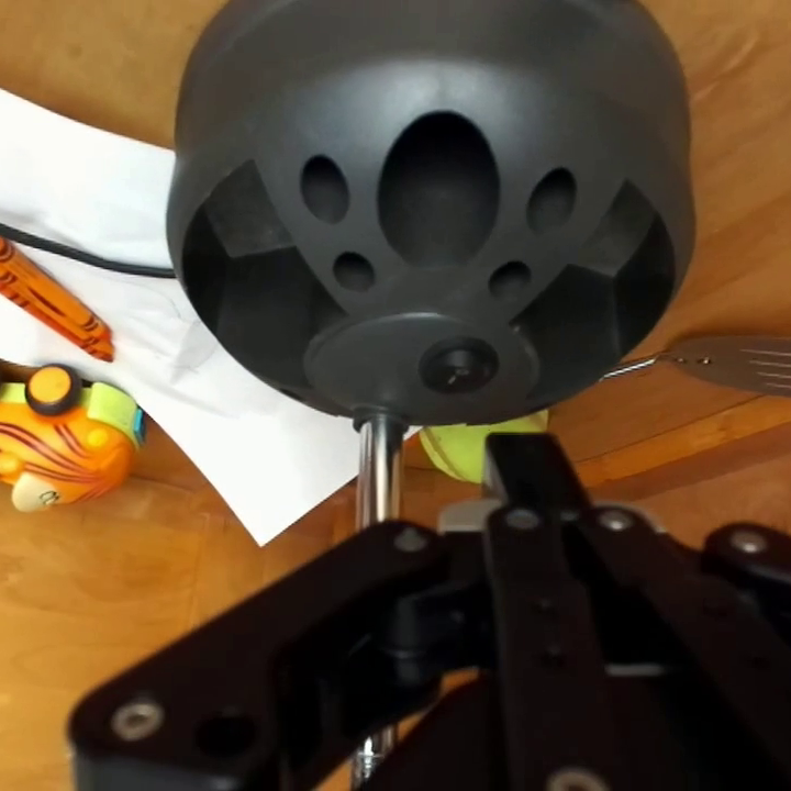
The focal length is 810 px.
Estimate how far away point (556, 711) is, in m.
0.078
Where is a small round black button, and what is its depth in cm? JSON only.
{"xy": [458, 365], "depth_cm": 22.4}
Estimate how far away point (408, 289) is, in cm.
21.1
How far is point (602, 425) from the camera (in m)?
0.472
